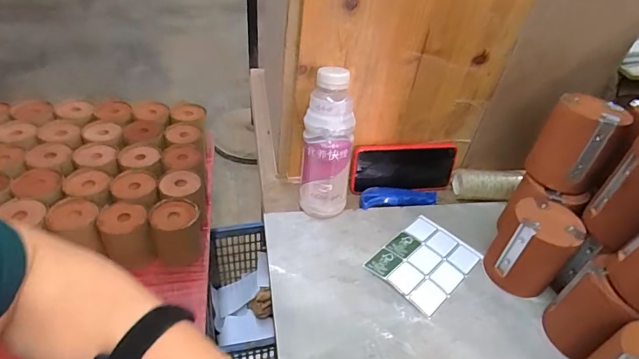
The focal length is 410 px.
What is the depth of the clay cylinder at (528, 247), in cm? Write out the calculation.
Endpoints: (562, 205), (500, 288)
Real span ≈ 12.8 cm
Span in pixels = √((562 − 500)² + (288 − 205)²) = 104 px
Depth = focal length × real span / span in pixels = 410 × 12.8 / 104 = 50.5 cm
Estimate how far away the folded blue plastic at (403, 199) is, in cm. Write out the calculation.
Endpoints: (359, 198), (436, 193)
Real span ≈ 11.7 cm
Span in pixels = √((436 − 359)² + (198 − 193)²) = 77 px
Depth = focal length × real span / span in pixels = 410 × 11.7 / 77 = 62.3 cm
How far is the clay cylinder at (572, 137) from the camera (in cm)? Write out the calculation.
Endpoints: (602, 99), (554, 190)
Real span ≈ 12.8 cm
Span in pixels = √((602 − 554)² + (190 − 99)²) = 103 px
Depth = focal length × real span / span in pixels = 410 × 12.8 / 103 = 51.0 cm
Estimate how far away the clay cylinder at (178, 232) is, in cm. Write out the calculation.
Endpoints: (175, 199), (175, 265)
Real span ≈ 12.7 cm
Span in pixels = 265 − 199 = 66 px
Depth = focal length × real span / span in pixels = 410 × 12.7 / 66 = 78.9 cm
